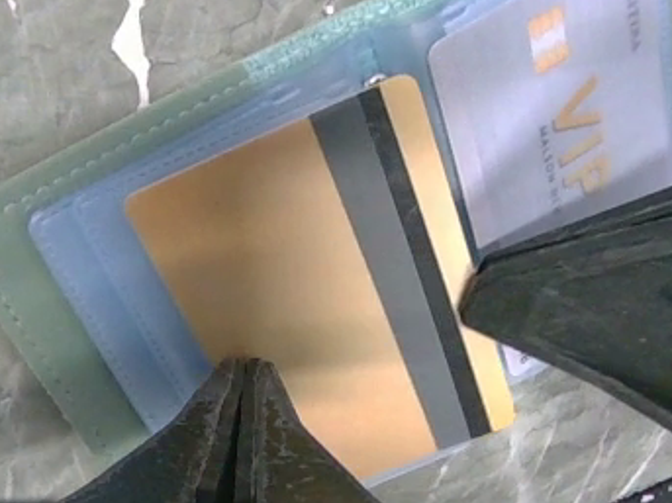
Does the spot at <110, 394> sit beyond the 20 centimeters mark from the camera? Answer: no
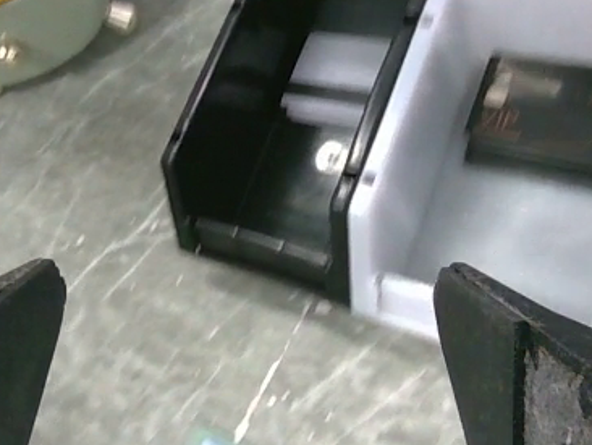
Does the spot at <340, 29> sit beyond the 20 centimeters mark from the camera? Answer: yes
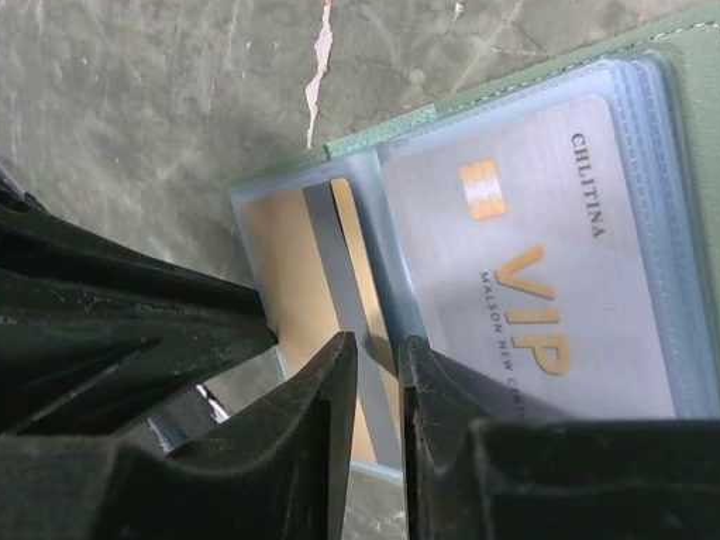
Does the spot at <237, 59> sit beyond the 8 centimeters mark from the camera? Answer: yes
